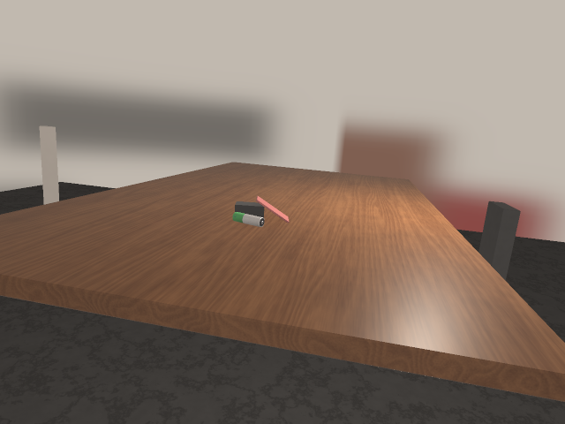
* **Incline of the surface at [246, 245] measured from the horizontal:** 0°
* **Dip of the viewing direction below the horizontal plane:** 13°
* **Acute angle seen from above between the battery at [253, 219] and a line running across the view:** 30°
